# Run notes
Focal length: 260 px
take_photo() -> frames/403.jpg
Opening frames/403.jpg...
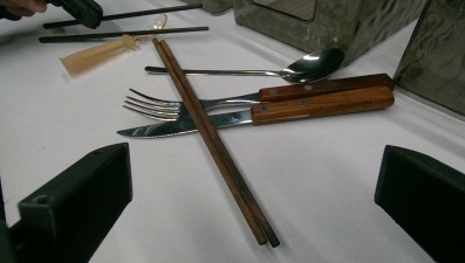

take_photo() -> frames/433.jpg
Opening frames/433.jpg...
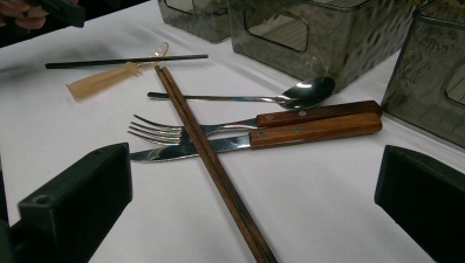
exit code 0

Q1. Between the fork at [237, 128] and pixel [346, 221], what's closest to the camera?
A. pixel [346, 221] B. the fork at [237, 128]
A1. A.

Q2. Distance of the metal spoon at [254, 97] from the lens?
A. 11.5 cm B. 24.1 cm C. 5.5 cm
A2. B.

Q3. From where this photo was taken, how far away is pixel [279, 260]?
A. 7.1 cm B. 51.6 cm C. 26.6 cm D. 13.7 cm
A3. D.

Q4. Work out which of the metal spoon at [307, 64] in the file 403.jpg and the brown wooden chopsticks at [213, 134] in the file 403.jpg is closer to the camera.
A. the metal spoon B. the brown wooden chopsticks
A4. B.

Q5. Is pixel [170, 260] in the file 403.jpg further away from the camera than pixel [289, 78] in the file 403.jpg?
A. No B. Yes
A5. A.

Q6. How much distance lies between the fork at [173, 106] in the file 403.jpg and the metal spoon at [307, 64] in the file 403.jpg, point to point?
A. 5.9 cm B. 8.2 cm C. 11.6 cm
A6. C.

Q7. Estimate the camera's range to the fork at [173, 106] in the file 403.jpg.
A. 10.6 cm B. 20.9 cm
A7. B.

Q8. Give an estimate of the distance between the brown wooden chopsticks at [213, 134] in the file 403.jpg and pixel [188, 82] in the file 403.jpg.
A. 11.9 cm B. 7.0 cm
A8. B.

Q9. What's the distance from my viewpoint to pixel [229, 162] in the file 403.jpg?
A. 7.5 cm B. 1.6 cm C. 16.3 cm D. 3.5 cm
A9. C.

